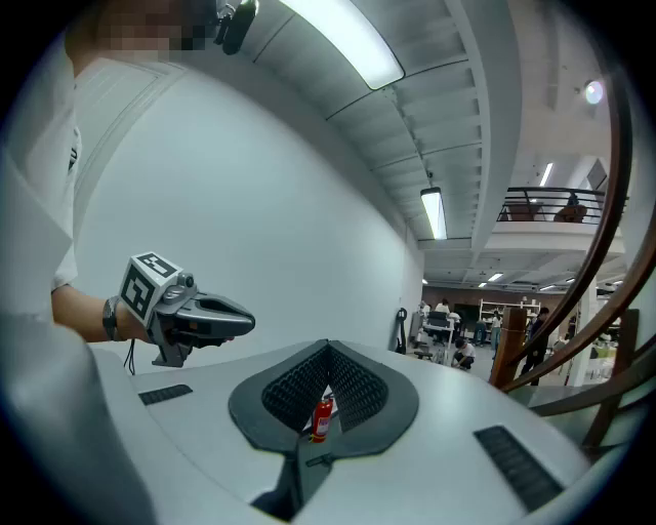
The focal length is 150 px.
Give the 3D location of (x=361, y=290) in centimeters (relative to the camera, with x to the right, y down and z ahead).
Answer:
(29.8, 25.4, 142.0)

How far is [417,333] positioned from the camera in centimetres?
284.8

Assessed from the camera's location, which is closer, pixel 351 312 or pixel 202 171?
pixel 202 171

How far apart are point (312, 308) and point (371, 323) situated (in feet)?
3.02

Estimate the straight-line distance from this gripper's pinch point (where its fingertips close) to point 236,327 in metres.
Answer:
0.15

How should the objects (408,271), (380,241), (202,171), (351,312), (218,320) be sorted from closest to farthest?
(218,320) < (202,171) < (351,312) < (380,241) < (408,271)

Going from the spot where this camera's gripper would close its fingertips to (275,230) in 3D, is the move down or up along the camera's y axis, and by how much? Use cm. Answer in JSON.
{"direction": "up", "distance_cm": 23.0}

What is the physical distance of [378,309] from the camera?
1.72 meters

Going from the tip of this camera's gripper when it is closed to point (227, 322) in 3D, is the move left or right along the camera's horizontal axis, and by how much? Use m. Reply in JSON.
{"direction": "left", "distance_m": 0.130}

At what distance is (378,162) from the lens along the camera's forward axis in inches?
56.60

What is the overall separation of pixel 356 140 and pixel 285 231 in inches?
45.95

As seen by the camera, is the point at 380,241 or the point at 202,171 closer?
the point at 202,171

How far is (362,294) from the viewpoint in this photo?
1438mm

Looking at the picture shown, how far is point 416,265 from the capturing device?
10.289 feet

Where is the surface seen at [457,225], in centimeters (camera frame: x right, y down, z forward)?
(222.6, -66.9, 220.2)

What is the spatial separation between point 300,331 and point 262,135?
1.18 m

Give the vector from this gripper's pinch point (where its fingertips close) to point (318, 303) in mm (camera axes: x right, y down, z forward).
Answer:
(-68, 212, 913)

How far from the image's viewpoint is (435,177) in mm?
1413

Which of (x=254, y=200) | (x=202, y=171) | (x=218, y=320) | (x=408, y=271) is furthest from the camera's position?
(x=408, y=271)

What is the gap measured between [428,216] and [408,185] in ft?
1.52

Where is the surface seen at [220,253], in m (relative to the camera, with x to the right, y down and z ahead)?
(-0.473, -0.043, 0.595)

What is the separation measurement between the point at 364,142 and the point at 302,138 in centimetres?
68.4

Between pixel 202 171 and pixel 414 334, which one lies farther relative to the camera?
pixel 414 334

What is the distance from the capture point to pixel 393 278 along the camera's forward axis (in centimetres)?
201.9

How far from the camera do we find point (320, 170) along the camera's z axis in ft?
3.29

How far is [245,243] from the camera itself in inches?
26.57

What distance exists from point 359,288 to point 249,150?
1303 mm
